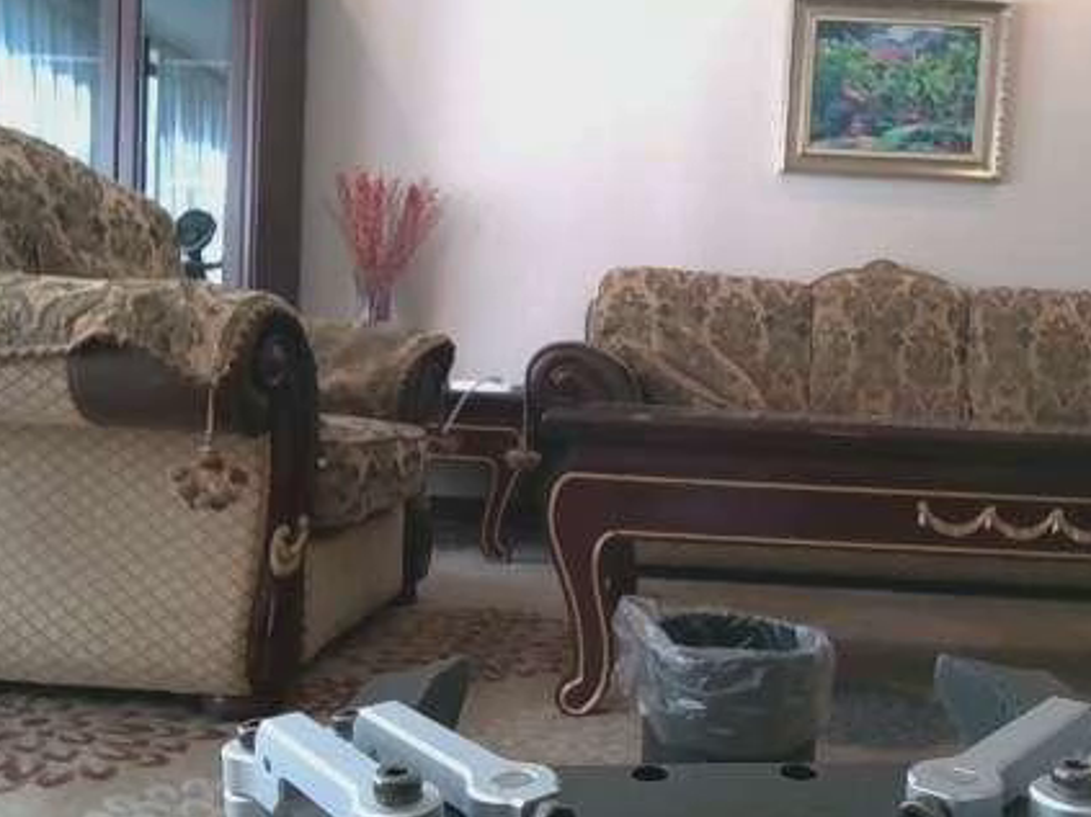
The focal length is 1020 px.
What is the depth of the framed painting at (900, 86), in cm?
364.6
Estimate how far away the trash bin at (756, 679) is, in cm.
121.3
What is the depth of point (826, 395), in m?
3.325
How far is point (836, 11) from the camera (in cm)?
362.7
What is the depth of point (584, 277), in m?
3.731
